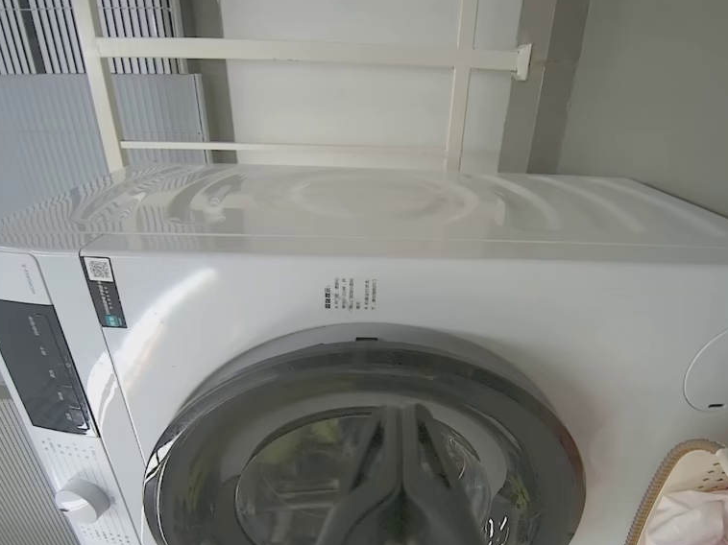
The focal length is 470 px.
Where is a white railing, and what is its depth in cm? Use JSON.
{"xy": [457, 57], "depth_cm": 92.7}
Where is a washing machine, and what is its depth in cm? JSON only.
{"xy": [222, 304], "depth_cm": 39.0}
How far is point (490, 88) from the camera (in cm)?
97.7
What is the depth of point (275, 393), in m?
0.390
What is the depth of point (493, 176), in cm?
66.0
